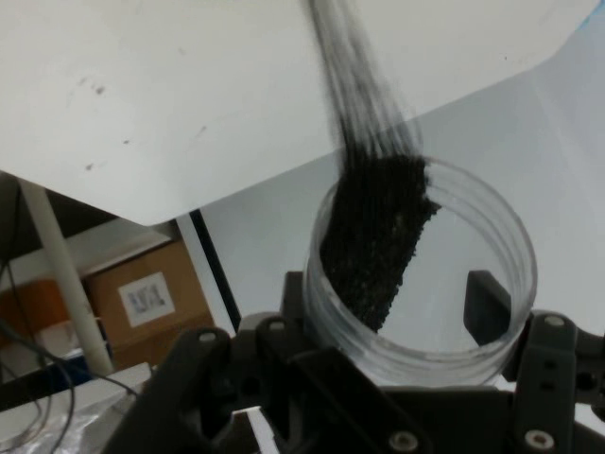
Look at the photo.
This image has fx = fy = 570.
Taking depth into account, what's the distance between the spot at (553,105) and the spot at (40,292)?
A: 1013 mm
B: 679 mm
C: 455 mm
A
How far do you reckon the spot at (591,198) is from the spot at (292,234)?
A: 325 mm
B: 520 mm
B
How distant is the spot at (101,396) from the spot at (33,218)?
A: 357 mm
B: 90 mm
C: 179 mm
A
How far off is the spot at (591,198) from whoever took this picture?
A: 266 mm
B: 509 mm
C: 977 mm
C
Guess how far the spot at (89,261) is from the lens.
A: 1157 mm
B: 2412 mm
A
What is the depth value of the spot at (292,234)?
A: 708 mm
B: 1071 mm
C: 468 mm
B
How far back from the lens is the spot at (101,396)?
A: 1054 mm
B: 2009 mm
A
